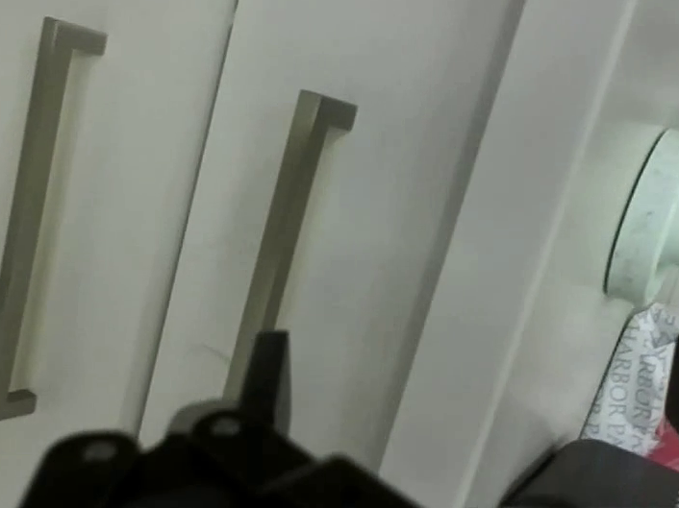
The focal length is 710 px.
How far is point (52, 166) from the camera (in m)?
0.448
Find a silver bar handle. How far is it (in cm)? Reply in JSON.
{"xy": [4, 403], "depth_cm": 45.1}
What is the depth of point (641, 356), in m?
0.548
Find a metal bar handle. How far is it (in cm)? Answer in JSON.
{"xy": [324, 112], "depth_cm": 32.0}
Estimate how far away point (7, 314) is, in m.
0.432
